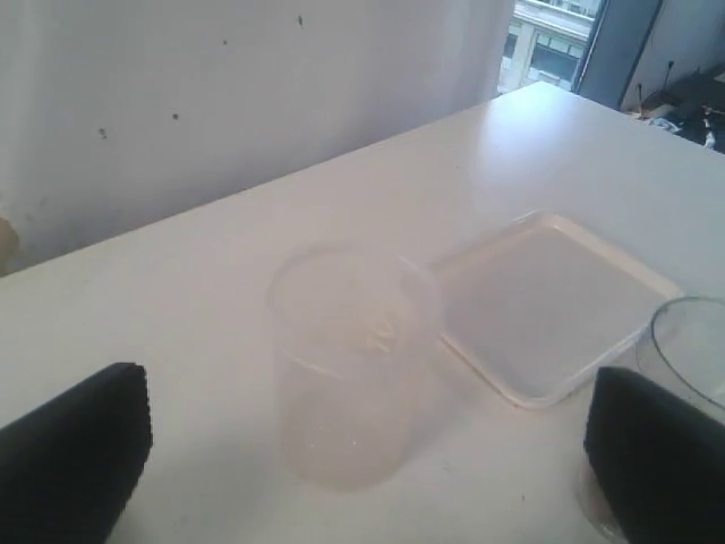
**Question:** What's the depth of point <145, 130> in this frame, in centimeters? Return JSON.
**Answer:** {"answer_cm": 55.0}

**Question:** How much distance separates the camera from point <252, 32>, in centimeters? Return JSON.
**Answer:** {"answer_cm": 57.4}

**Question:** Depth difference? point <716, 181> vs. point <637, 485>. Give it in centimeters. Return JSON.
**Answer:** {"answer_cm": 60.6}

